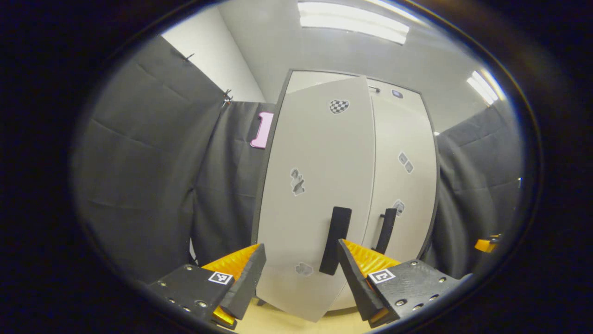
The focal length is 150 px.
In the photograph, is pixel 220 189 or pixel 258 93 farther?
pixel 258 93

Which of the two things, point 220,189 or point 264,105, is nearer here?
point 220,189

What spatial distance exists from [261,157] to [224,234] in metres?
0.672

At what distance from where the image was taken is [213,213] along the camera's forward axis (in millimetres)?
867

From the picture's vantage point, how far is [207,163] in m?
0.960

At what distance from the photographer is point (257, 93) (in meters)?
2.417

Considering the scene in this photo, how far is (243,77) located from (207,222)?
2302 millimetres

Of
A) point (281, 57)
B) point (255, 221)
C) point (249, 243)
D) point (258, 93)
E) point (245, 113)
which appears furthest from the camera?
point (258, 93)

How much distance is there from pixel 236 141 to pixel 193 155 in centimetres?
35.3

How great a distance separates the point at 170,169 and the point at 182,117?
42.0 centimetres

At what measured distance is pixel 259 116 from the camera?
3.652 ft

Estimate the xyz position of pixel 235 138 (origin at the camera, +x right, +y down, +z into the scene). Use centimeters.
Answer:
(-46.4, -27.4, 104.6)

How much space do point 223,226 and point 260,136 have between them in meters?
0.784

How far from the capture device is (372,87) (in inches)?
14.09

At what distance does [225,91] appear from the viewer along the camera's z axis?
1182mm

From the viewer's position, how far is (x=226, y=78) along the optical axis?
143.6cm

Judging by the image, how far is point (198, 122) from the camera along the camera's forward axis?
900 millimetres

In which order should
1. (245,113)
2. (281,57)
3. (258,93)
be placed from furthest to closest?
(258,93), (281,57), (245,113)

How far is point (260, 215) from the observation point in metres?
0.372

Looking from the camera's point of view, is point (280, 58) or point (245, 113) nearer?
point (245, 113)

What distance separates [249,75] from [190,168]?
2.138 m

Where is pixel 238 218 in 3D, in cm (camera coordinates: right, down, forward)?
(-38.6, 37.1, 88.8)

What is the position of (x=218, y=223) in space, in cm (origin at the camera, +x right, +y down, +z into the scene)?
(-53.2, 42.1, 85.4)
